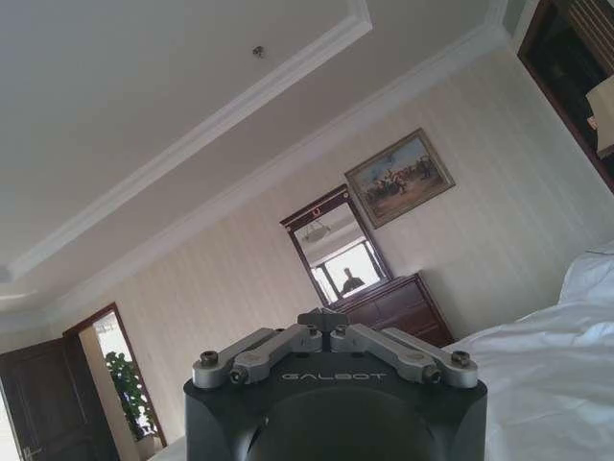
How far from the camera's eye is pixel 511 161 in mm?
3104

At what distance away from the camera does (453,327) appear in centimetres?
318.5

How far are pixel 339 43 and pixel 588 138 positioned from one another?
2.016 meters

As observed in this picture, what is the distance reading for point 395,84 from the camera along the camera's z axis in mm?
3418

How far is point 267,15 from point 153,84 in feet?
2.645

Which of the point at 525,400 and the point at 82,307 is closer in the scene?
the point at 525,400

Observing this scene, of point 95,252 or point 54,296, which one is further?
point 54,296

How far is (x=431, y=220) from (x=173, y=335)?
2.939 m

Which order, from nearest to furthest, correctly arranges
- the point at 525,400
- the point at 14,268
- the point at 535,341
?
1. the point at 525,400
2. the point at 535,341
3. the point at 14,268

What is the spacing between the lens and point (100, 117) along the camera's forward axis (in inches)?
92.01

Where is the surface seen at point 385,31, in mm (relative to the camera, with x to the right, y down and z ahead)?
(589, -1443, 2672)

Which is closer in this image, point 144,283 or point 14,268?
point 14,268

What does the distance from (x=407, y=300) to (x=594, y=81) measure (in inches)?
82.32

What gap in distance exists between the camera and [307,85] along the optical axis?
2.854 m

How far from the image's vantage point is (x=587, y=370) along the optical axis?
0.708 meters

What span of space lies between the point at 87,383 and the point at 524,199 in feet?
16.547

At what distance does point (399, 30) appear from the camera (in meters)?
2.739

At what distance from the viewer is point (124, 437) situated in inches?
175.80

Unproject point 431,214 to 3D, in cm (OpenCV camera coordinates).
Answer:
(112.6, -16.0, 329.6)

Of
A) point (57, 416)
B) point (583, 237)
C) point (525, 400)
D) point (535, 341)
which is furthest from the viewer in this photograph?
point (57, 416)

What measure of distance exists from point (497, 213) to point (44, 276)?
434.7 cm

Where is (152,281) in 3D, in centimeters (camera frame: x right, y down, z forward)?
(-170.1, 55.3, 422.8)

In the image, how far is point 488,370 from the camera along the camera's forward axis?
0.953 m
